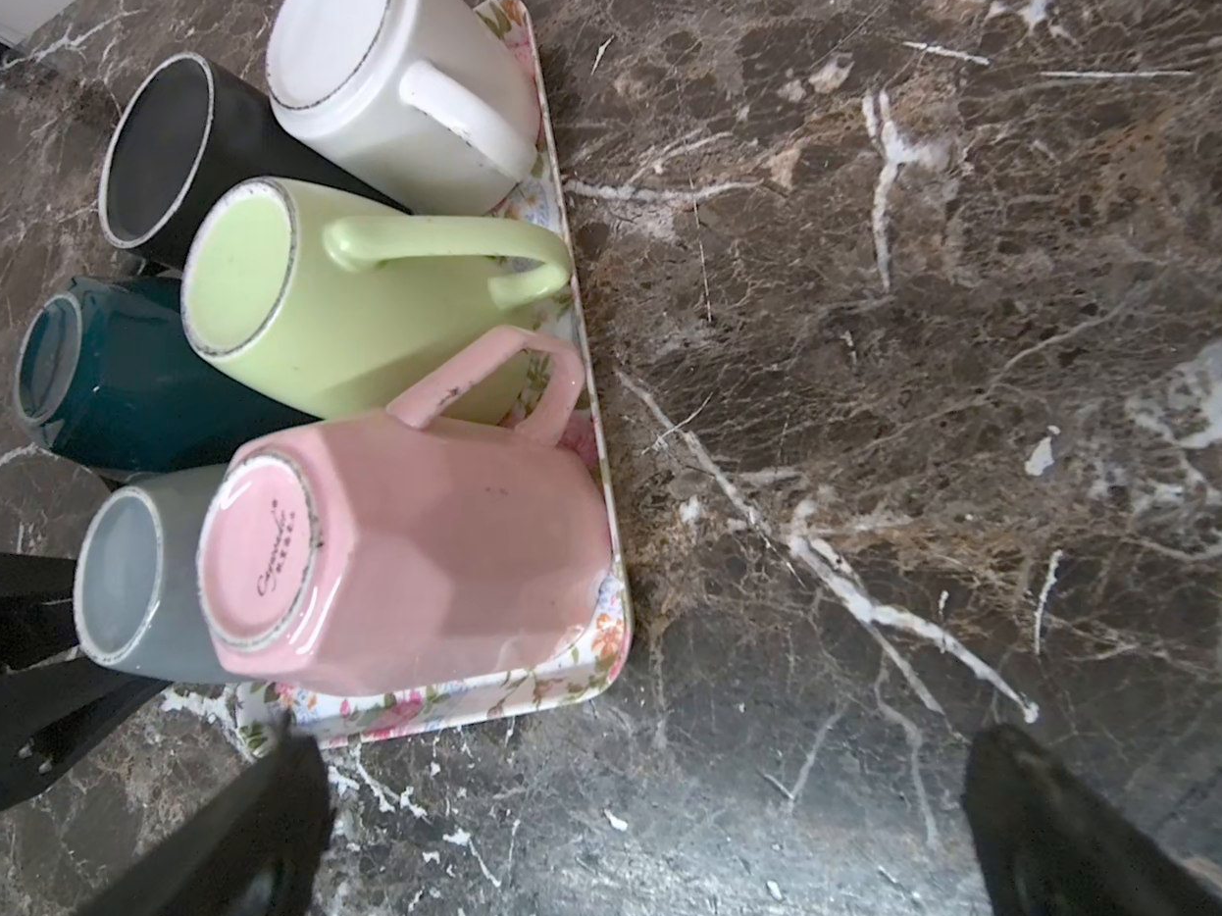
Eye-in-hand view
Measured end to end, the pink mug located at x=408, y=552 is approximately 12 centimetres.
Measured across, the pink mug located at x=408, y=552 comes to 7 centimetres.
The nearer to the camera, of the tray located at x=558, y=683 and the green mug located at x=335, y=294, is the green mug.
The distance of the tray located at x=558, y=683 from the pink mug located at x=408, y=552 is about 10 centimetres.
